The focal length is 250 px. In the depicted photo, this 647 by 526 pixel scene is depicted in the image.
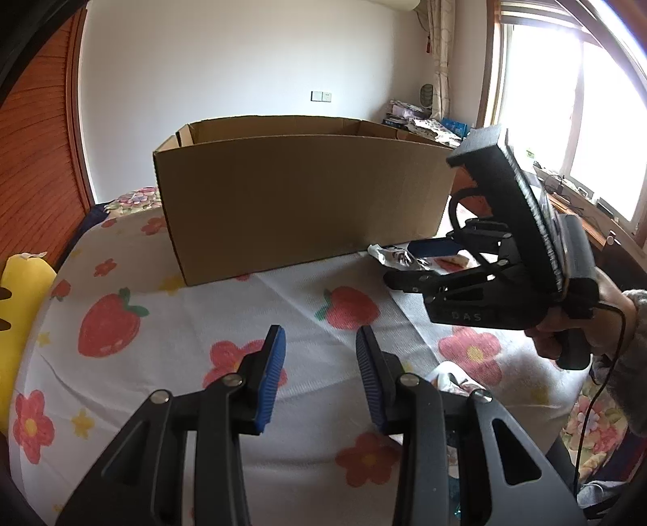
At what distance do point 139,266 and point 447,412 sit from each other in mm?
287

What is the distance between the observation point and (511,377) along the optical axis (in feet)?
0.478

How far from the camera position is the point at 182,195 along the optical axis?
0.149 m

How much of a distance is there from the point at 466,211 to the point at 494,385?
0.369 meters

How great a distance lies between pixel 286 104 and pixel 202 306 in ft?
6.178

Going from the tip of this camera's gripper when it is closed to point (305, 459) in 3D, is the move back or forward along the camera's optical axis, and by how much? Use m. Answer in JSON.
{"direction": "back", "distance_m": 0.025}

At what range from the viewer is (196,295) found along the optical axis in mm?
195

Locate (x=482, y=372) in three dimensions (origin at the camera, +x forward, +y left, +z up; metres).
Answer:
(0.152, -0.125, -0.080)

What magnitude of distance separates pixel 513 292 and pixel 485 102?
2013mm

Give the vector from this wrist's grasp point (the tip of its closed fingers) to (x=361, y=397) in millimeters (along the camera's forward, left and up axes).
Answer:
(9, -25, -45)

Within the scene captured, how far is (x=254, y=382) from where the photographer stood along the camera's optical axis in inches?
2.99

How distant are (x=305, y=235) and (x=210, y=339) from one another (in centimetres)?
11.8

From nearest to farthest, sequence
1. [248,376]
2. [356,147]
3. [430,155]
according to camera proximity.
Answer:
[248,376] < [356,147] < [430,155]

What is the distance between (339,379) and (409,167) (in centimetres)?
19.4

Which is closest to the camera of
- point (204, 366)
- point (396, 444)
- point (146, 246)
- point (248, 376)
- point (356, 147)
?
point (248, 376)

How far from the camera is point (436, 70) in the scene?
1.339 m

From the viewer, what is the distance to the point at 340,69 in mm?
1489

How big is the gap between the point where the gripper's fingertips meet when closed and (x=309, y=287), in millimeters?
88

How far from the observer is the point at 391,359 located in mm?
91

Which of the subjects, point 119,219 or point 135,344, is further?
point 119,219

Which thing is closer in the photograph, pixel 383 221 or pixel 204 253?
pixel 204 253

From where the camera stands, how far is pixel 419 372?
15.4 centimetres

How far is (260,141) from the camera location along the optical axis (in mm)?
148

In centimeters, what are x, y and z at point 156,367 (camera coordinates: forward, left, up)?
(13.6, 11.6, -6.9)

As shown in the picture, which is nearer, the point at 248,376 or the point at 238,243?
the point at 248,376

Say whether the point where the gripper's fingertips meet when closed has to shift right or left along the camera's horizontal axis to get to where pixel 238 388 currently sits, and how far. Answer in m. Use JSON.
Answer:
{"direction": "left", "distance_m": 0.027}

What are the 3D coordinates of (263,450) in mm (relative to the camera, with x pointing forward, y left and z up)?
(107, 32, -100)
